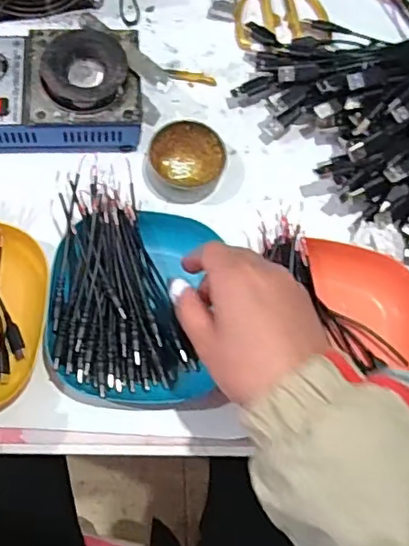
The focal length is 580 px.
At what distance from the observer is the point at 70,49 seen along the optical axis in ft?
1.46

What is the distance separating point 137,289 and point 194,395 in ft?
0.28

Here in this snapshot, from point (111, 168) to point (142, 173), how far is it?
5.4cm

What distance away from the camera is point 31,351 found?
42.4cm

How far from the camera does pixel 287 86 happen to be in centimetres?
50.2

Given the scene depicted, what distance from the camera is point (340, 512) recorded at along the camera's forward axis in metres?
0.29

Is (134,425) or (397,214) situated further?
(397,214)

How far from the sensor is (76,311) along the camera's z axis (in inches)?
16.29

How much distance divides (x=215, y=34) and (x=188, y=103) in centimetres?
8.6

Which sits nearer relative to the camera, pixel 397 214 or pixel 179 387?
pixel 179 387

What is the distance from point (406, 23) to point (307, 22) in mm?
92

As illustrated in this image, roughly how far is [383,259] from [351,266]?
0.078ft

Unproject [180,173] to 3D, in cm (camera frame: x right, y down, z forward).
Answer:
(-2.1, -8.5, 49.0)

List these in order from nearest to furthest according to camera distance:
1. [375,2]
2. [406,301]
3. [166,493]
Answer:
[406,301]
[375,2]
[166,493]

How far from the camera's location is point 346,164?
48.5 cm

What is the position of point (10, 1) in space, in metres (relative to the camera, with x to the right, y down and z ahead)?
(-0.174, -0.244, 0.490)

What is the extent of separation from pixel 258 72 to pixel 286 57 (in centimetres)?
2.8

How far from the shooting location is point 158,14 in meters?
0.54

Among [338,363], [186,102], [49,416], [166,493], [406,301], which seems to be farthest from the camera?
[166,493]

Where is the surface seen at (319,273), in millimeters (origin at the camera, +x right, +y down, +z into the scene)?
(89, -1, 481)

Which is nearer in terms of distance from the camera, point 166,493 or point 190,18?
point 190,18

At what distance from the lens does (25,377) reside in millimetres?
419

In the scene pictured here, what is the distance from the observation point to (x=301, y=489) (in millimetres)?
292
